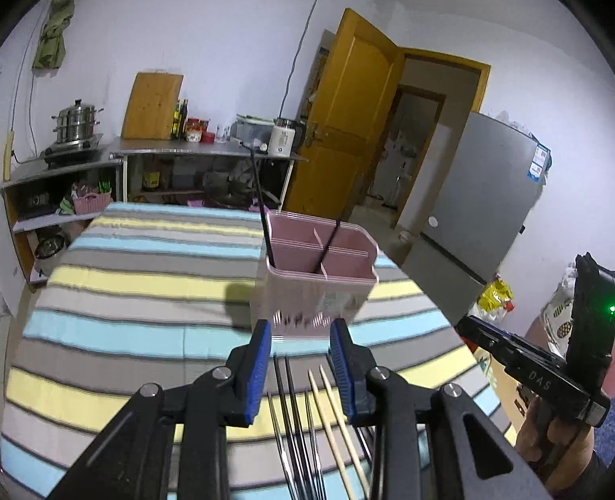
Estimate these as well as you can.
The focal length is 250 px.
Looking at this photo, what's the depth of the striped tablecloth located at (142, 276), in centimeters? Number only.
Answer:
31.9
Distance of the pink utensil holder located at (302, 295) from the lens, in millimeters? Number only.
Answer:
286
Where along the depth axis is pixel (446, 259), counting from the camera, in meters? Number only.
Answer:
1.144
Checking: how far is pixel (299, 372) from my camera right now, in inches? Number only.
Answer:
11.0
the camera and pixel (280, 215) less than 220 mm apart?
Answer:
No
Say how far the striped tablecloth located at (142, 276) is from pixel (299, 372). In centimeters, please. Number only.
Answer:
27.4
